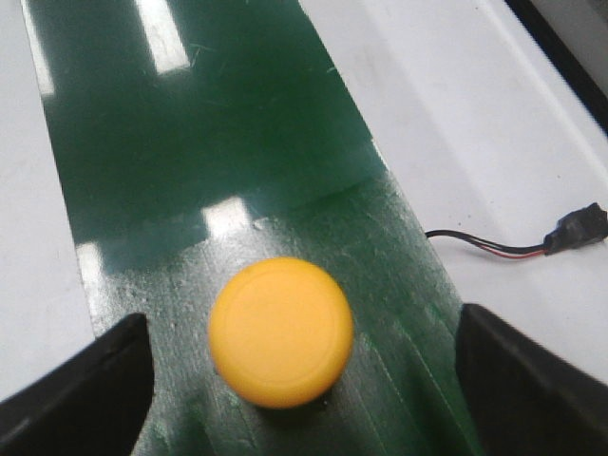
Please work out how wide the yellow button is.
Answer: 1.6 inches
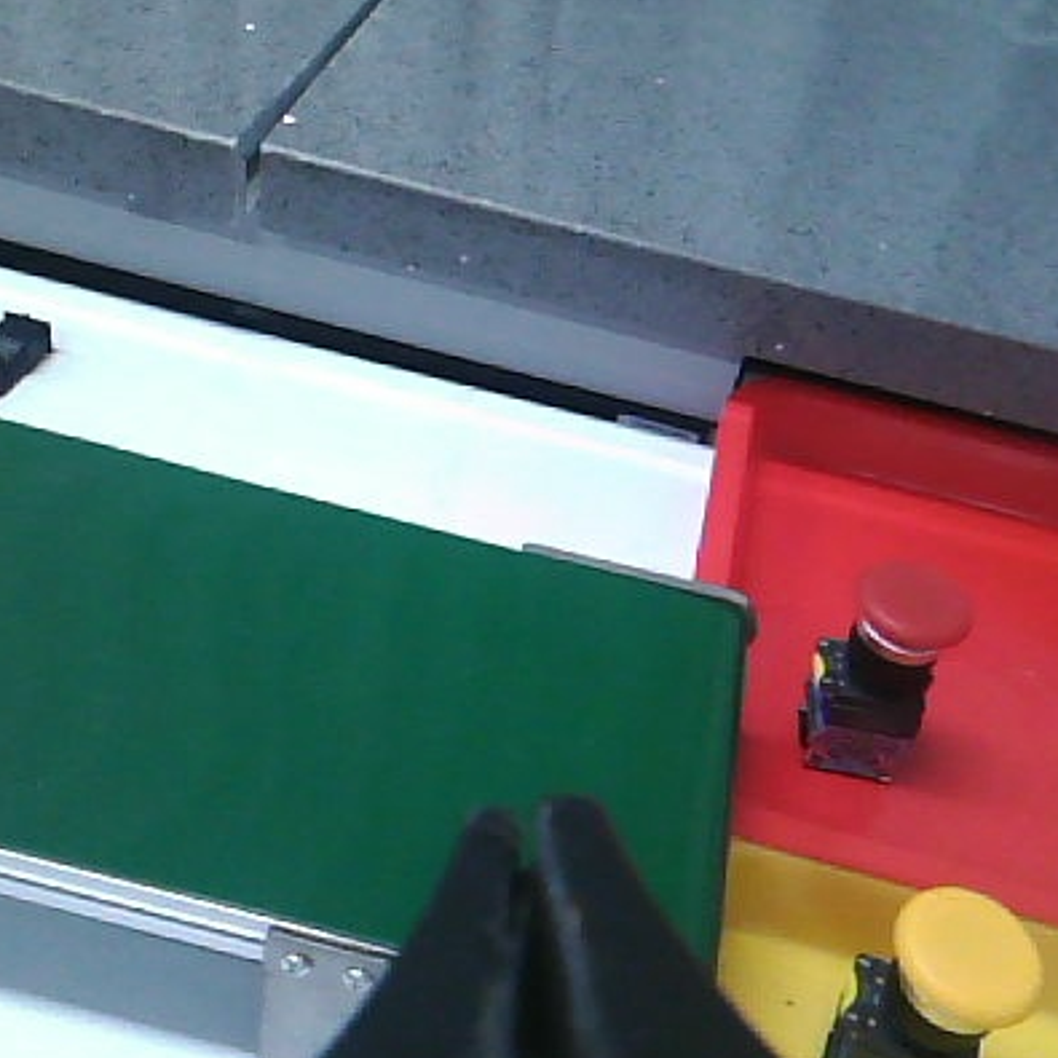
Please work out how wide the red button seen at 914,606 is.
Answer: 1.4 inches
